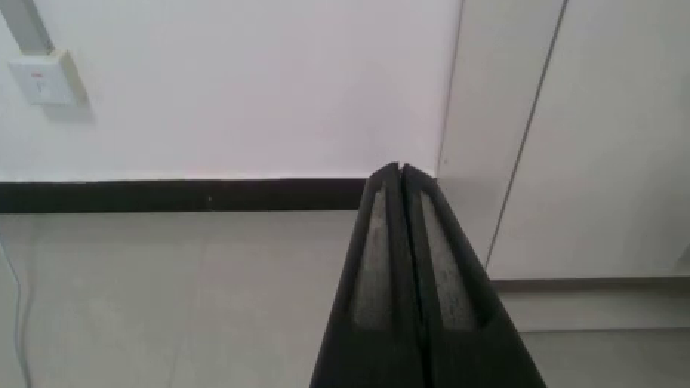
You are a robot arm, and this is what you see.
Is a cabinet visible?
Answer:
yes
